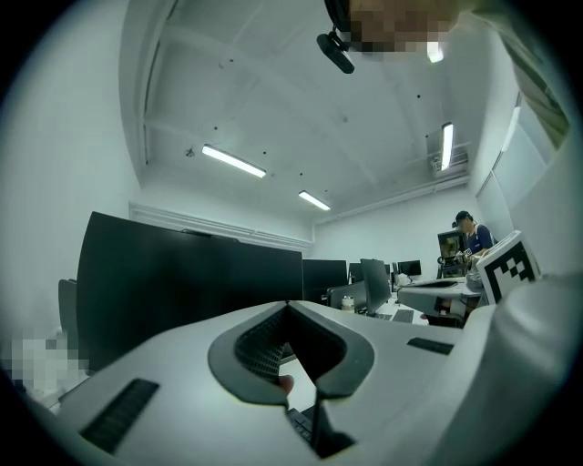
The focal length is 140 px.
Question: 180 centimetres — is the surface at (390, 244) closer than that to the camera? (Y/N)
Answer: N

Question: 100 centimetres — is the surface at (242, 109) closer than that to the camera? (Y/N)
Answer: N

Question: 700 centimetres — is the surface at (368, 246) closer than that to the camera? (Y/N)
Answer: Y

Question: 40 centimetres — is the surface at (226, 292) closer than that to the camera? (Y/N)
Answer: Y

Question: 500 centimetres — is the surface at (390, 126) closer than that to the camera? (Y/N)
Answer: Y

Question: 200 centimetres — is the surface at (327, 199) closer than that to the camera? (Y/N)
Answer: N

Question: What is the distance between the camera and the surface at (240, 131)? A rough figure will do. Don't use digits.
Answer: Two hundred nine centimetres

